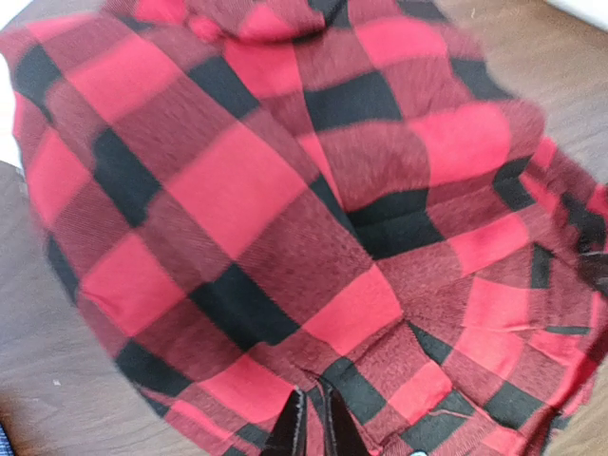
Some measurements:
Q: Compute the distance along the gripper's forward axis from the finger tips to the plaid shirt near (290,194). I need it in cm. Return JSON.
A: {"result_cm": 4.6}
